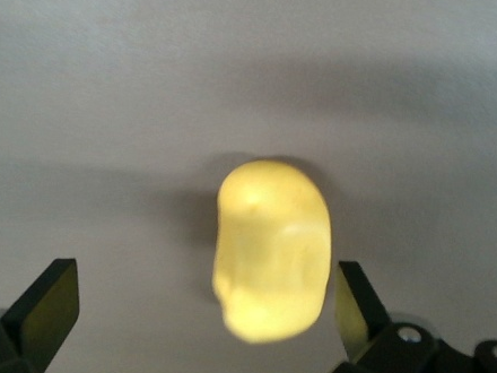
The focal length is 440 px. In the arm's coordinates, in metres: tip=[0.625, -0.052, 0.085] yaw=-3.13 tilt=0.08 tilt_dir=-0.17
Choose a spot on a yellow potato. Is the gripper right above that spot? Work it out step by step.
Yellow potato: at (272, 257)
Spot straight below the gripper: (218, 254)
Offset right in the picture ≈ 0.024 m
Offset up in the picture ≈ 0.003 m
Picture right, in the arm's axes = (cos(yaw), sin(yaw)) = (cos(-3.13), sin(-3.13)) = (-1.000, -0.012)
Picture up, in the arm's axes = (-sin(yaw), cos(yaw)) = (0.012, -1.000)
Move = offset right · picture right + offset up · picture up = 0.024 · (-1.000, -0.012) + 0.003 · (0.012, -1.000) = (-0.024, -0.003) m
Target = tip + move = (0.625, -0.052) + (-0.024, -0.003) = (0.601, -0.055) m
Distance to move = √((-0.024)² + (-0.003)²) = 0.024 m
Lined up (within 0.02 m)? 0.024 ≥ 0.02, so no
